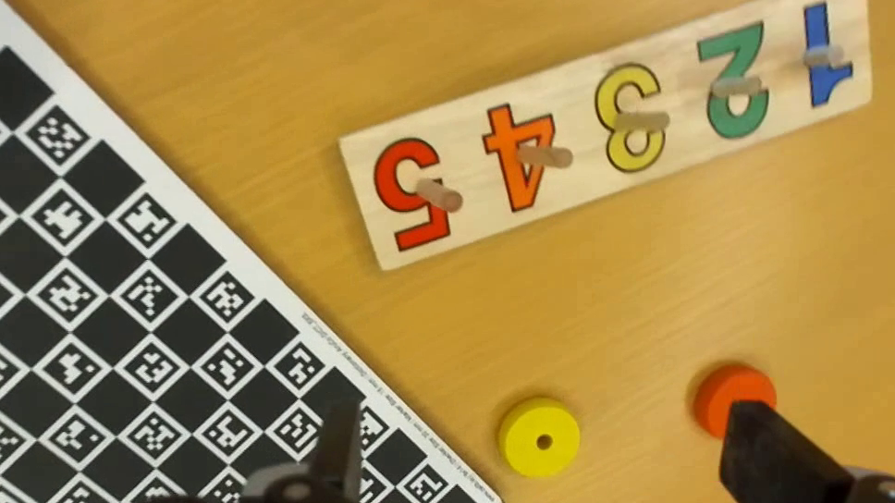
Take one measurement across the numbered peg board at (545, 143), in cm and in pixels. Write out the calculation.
Real span ≈ 21.5 cm
Endpoints: (359, 205), (868, 37)
Span in the image = √((868 − 359)² + (205 − 37)²) = 536 px
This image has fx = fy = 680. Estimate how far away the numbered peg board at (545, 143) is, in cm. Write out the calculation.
Distance from the camera = focal length × real span / span in the image = 680 × 21.5 / 536 = 27.3 cm
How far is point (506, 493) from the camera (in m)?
0.322
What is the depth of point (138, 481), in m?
0.273
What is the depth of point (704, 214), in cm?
29.6
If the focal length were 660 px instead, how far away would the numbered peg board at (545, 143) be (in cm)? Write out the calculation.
Distance from the camera = focal length × real span / span in the image = 660 × 21.5 / 536 = 26.5 cm
